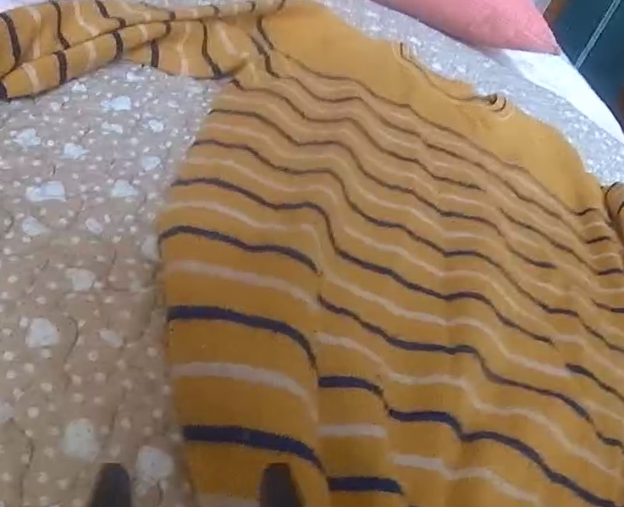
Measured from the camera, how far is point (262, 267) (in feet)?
0.704

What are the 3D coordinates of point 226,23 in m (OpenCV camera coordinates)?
(-0.058, -0.183, 0.379)

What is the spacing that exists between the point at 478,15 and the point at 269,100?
507 mm

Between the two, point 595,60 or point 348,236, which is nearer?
point 348,236

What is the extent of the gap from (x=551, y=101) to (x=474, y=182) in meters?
0.489

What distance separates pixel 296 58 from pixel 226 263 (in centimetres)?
22.7

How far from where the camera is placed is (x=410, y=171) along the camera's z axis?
1.116 feet

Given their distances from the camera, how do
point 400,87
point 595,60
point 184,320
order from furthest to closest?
point 595,60
point 400,87
point 184,320

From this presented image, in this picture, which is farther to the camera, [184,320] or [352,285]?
[352,285]

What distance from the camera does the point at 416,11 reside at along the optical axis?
68.2 cm

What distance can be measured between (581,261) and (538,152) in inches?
5.60

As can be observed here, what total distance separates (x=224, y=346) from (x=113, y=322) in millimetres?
43

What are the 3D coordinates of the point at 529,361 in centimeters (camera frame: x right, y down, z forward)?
(12.4, 5.4, 26.8)

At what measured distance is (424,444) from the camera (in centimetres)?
20.5

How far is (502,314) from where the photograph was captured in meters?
0.282

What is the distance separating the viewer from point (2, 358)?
0.506 ft

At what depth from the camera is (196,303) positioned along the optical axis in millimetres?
191

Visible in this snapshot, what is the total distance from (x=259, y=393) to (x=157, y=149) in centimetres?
16.0

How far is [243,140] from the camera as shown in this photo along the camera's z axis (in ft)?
0.906

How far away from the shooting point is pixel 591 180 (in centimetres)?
48.0

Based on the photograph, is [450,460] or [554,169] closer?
[450,460]

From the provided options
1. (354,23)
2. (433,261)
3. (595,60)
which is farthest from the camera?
(595,60)

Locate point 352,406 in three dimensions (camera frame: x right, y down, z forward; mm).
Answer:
(17, 58, 194)
